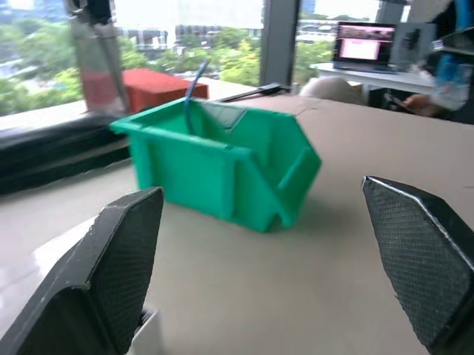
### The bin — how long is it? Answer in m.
0.207 m.

